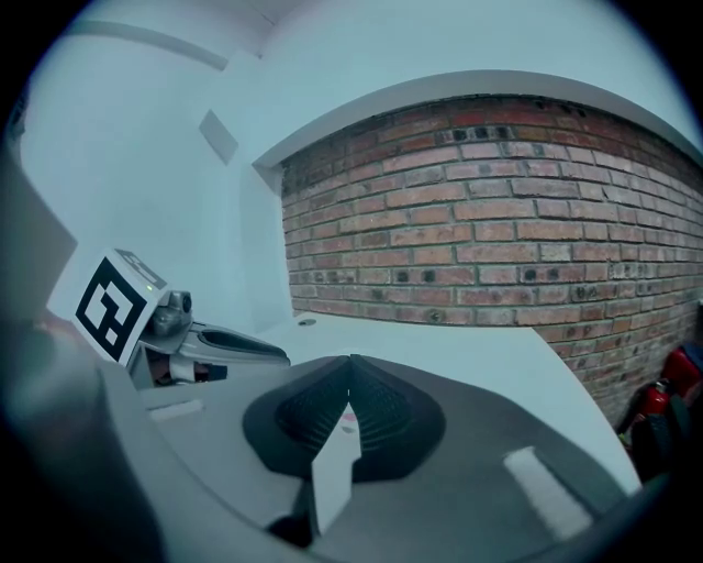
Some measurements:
**Question:** What depth would a depth sensor at the camera report for point (344, 371)?
**Answer:** About 95 millimeters.

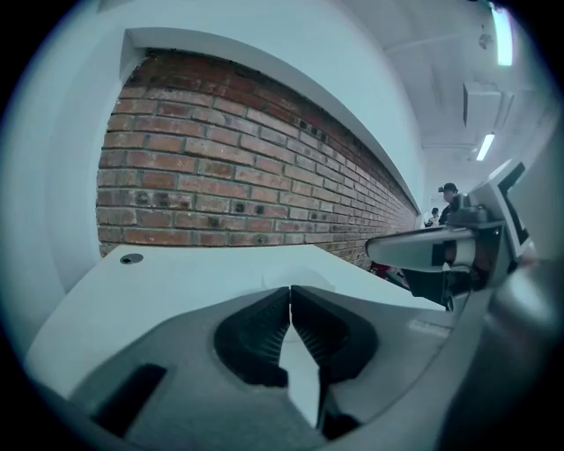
**Question:** What depth would a depth sensor at the camera report for point (218, 189)?
**Answer:** About 408 millimeters.

